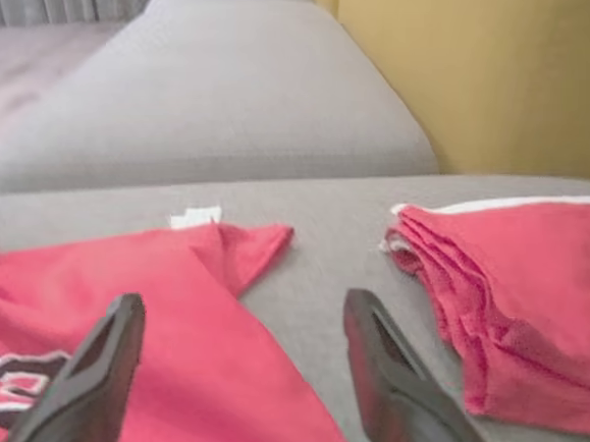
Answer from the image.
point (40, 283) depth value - 25 centimeters.
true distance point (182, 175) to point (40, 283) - 32 centimeters.
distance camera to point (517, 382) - 20 centimeters.
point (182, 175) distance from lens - 56 centimeters.
